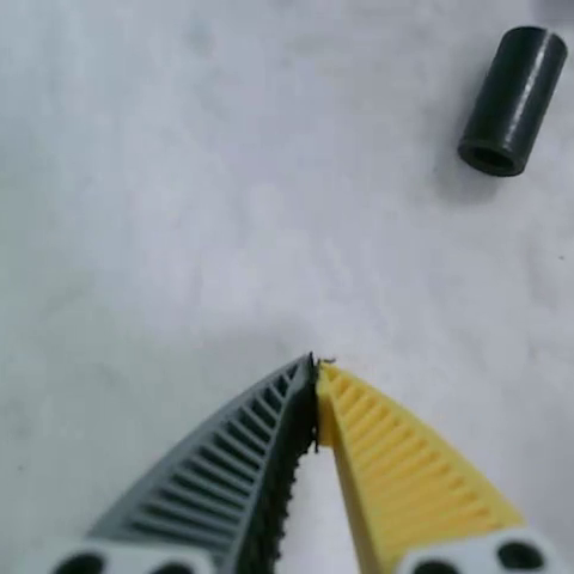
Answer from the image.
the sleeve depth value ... 13 centimeters
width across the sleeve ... 2 centimeters
